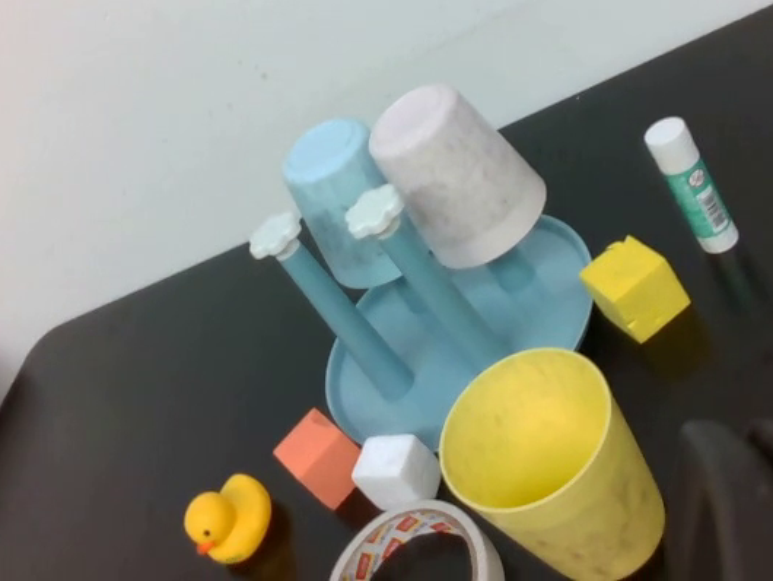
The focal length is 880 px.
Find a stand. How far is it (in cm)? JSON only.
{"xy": [409, 358], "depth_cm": 49.5}
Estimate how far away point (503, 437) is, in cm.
35.8
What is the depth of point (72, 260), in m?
0.790
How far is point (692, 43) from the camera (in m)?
0.559
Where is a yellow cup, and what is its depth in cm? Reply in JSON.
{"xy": [554, 464], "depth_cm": 35.8}
